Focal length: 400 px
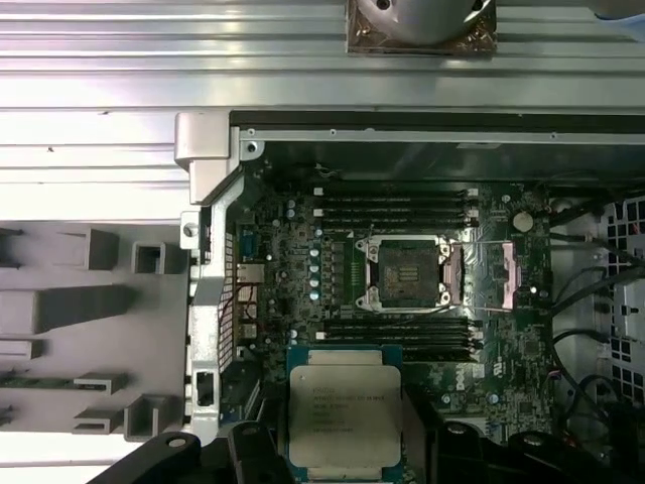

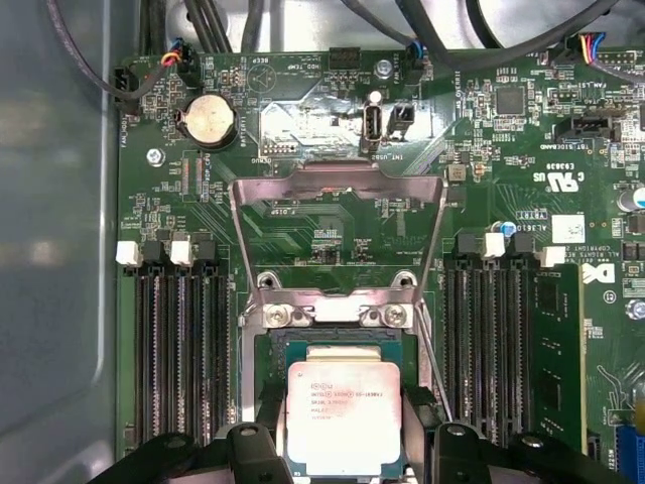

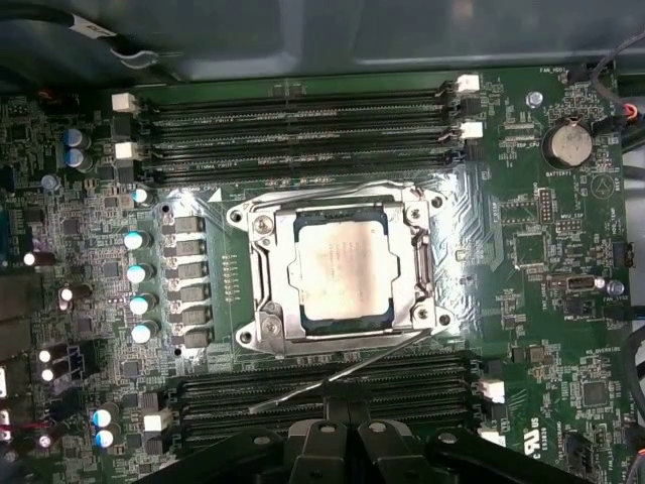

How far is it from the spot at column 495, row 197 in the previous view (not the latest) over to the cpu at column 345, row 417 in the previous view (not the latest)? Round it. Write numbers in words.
Eleven centimetres

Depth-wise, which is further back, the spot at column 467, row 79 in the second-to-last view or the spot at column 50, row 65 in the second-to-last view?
The spot at column 467, row 79 in the second-to-last view

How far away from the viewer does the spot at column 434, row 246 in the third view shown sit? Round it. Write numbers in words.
Nineteen centimetres

